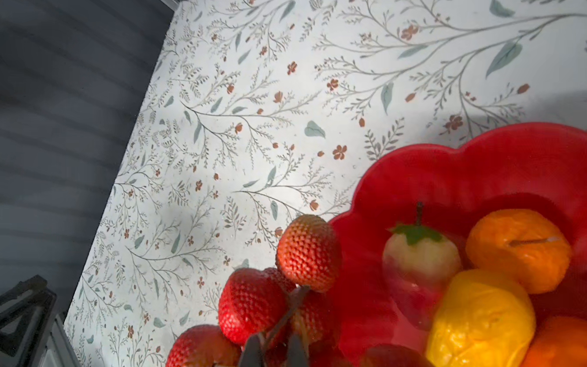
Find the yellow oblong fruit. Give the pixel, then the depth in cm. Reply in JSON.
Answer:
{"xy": [477, 348], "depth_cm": 17.1}

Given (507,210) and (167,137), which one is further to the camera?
(167,137)

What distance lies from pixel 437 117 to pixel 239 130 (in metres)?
0.258

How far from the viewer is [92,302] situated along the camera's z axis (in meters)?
0.552

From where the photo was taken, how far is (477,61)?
0.268 m

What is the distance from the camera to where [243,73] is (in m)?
0.451

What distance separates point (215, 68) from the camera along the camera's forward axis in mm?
497

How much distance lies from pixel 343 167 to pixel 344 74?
0.347 feet

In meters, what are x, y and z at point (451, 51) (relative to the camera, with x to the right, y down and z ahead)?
(0.145, -0.114, 0.283)

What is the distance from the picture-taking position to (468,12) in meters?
0.282

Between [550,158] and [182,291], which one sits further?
[182,291]

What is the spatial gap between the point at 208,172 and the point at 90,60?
15.24 inches

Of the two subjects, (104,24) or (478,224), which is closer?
(478,224)

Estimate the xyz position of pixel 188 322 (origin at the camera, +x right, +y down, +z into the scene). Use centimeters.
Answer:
(-14.3, 17.6, 39.3)

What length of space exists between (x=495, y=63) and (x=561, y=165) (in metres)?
0.111

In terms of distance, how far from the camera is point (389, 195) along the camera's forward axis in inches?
9.62

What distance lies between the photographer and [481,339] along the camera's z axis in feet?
0.556

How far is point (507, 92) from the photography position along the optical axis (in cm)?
25.0
